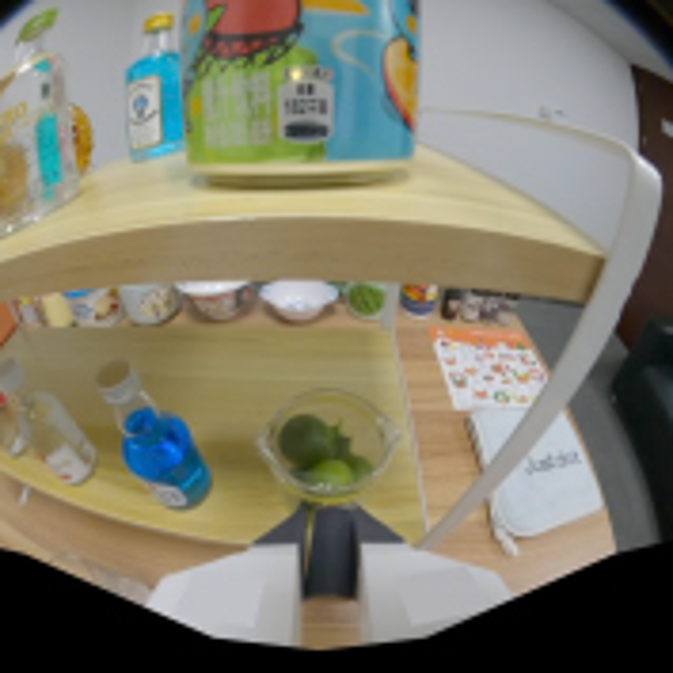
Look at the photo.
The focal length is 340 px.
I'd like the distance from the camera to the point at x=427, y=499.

0.330 m

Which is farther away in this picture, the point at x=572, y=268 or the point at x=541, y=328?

the point at x=541, y=328

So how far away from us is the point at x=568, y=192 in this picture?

1.660 m

